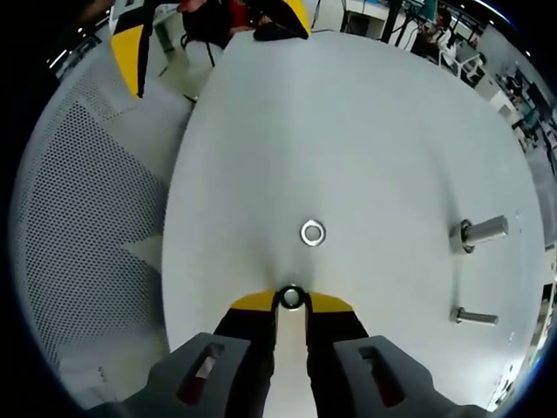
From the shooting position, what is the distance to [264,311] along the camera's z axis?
79mm

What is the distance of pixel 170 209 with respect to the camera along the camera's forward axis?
0.143 meters

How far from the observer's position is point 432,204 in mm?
133

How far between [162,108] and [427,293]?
0.320m

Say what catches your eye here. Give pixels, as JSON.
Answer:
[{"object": "small bolt", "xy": [474, 316]}, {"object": "large bolt", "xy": [479, 233]}]

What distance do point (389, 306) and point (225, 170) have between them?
17.4 centimetres

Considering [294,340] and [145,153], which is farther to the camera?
[145,153]

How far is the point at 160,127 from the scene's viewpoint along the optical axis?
15.6 cm

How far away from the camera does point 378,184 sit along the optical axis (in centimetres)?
14.0

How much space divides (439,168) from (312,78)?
0.185m

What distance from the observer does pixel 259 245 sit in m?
0.130

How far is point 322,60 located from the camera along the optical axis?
20.4cm

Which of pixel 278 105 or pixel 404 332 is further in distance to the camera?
pixel 278 105

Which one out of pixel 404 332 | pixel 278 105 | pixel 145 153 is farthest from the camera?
pixel 278 105

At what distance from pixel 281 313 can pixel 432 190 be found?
0.179m

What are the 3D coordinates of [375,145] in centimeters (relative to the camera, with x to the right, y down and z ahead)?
(9.2, -6.2, 15.3)

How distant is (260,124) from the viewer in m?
0.164

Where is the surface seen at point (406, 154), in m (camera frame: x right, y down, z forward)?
(0.129, -0.057, 0.150)
